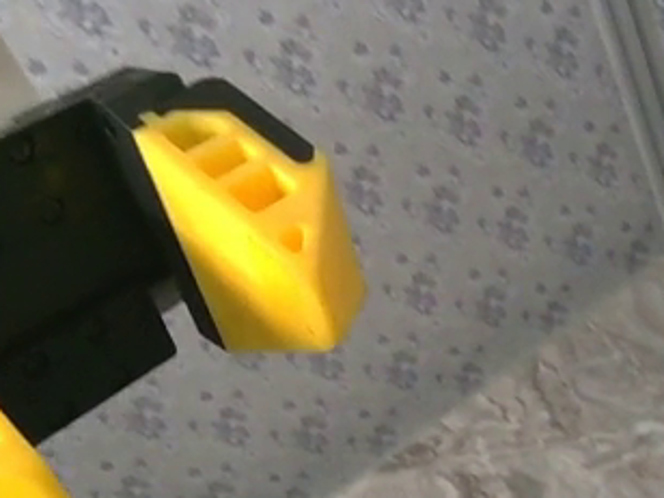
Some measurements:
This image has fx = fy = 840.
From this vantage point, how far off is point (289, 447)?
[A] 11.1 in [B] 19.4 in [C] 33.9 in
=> [C]
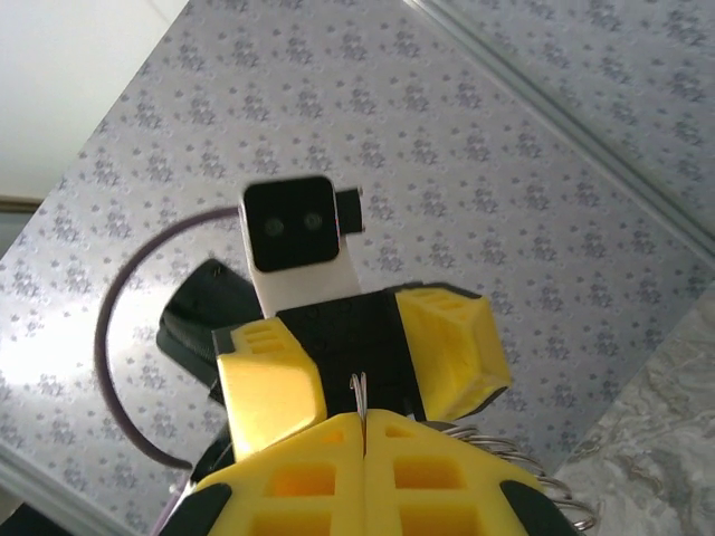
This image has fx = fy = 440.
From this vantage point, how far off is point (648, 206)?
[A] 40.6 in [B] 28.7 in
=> [B]
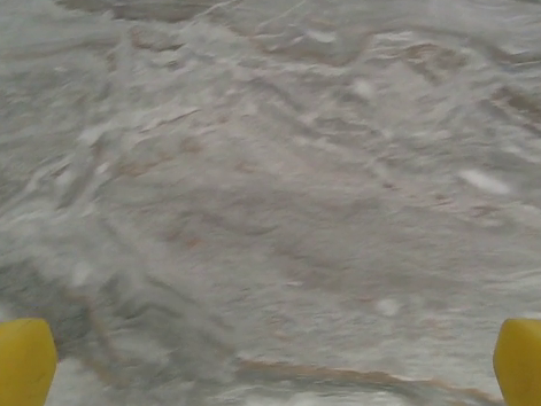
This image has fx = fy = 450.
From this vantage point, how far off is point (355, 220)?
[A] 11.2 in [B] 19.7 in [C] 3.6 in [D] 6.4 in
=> [A]
